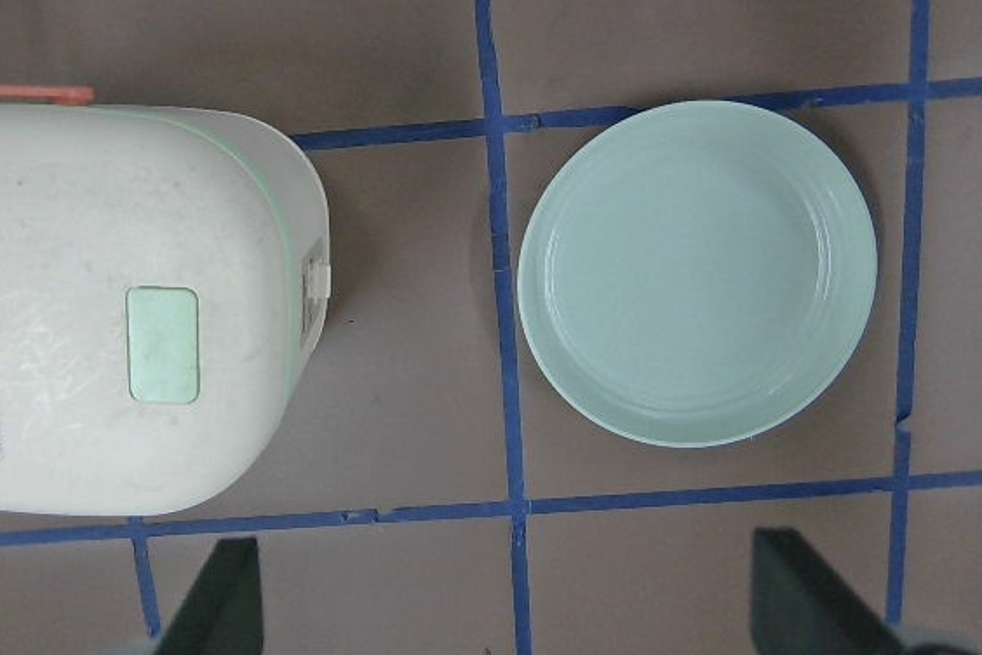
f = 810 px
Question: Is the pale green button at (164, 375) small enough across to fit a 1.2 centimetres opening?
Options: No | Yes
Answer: No

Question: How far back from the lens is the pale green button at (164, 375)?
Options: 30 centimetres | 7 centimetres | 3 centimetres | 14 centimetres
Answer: 30 centimetres

